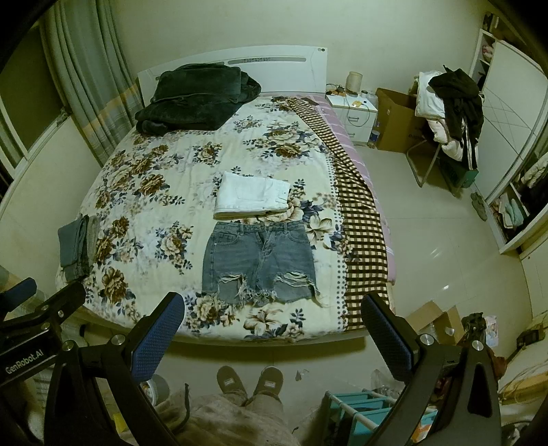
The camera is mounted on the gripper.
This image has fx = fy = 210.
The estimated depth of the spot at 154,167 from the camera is 46 inches.
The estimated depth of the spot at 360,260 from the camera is 32 inches.
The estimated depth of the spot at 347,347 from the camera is 42 inches.
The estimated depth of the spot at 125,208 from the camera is 40 inches.
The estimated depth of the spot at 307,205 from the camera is 38 inches.
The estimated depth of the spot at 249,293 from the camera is 31 inches.
